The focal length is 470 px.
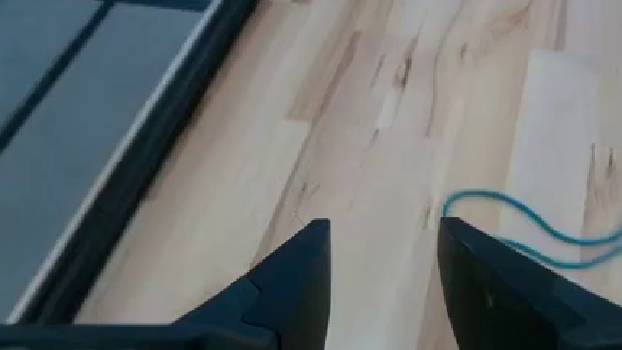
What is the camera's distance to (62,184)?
1491 millimetres

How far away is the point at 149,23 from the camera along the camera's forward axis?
1.807 metres

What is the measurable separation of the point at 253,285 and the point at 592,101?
0.284 metres

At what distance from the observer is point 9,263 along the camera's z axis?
1.386 meters

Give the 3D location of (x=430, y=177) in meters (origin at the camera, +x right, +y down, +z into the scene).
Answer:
(0.073, 0.001, 0.282)

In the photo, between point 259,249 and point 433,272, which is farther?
point 259,249

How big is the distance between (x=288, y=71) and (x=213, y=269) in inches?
6.18

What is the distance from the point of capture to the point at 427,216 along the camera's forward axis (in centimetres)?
27.1

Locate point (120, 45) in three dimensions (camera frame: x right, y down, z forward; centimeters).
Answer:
(-70.6, -48.4, 177.9)

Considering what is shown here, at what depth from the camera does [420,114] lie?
30.7 cm

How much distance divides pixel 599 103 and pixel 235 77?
25.7 centimetres

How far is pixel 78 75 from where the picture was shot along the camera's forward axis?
1.745 meters

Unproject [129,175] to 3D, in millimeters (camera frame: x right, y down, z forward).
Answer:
(-120, 0, 322)

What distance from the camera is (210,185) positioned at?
12.61 inches

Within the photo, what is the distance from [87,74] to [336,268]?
68.03 inches

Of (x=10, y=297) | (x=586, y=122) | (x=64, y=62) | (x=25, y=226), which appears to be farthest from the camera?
(x=64, y=62)

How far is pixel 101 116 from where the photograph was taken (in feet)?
5.252

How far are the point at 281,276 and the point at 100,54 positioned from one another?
1930 mm

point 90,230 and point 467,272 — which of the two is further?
point 90,230

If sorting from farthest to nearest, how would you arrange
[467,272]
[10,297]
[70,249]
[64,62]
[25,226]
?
1. [64,62]
2. [25,226]
3. [10,297]
4. [70,249]
5. [467,272]

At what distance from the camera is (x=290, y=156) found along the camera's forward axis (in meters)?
0.316

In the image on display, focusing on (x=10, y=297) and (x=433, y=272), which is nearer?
(x=433, y=272)

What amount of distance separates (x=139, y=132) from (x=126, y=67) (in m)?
1.512
